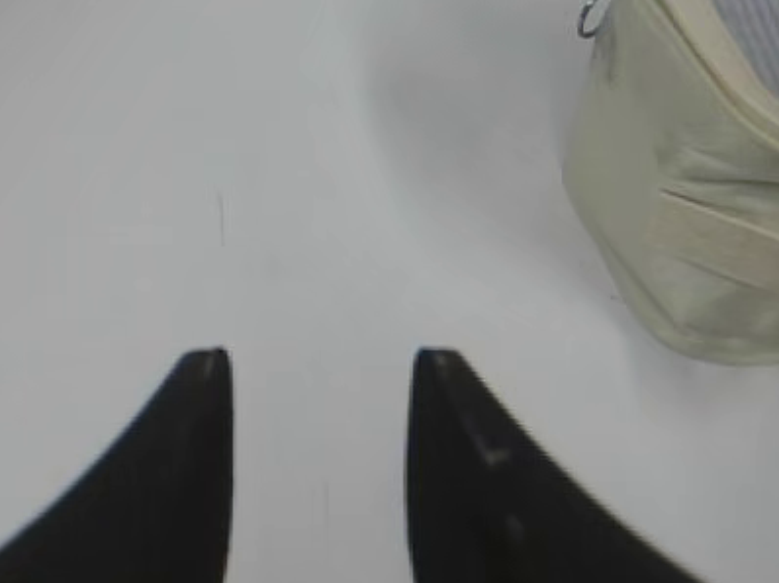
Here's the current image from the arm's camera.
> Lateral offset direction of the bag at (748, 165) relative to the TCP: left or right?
right
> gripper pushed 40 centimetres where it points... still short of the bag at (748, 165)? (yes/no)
no
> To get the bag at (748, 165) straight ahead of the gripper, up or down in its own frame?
down
